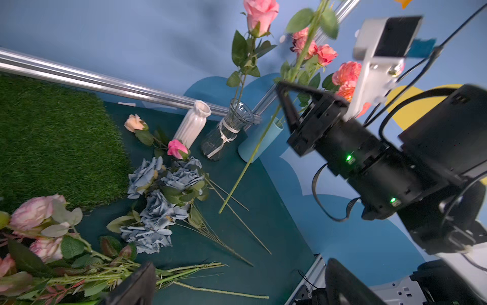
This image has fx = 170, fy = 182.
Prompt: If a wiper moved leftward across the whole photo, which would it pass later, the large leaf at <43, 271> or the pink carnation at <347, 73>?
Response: the large leaf

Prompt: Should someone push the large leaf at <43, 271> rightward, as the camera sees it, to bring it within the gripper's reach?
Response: yes

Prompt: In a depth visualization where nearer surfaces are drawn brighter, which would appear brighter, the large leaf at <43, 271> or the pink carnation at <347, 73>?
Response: the large leaf

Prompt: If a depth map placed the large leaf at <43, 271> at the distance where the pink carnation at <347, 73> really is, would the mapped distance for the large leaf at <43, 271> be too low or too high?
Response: too high

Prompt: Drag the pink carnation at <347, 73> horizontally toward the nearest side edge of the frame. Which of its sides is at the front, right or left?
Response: right

